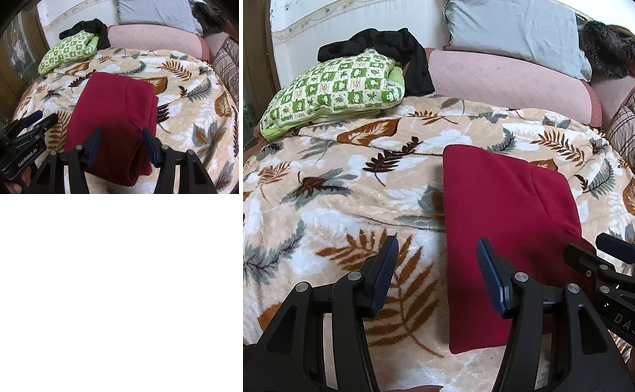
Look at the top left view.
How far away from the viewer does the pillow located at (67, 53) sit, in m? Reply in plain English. The camera sees the pillow located at (67, 53) at a depth of 0.436 meters.
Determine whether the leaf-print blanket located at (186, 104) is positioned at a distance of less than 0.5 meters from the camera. yep
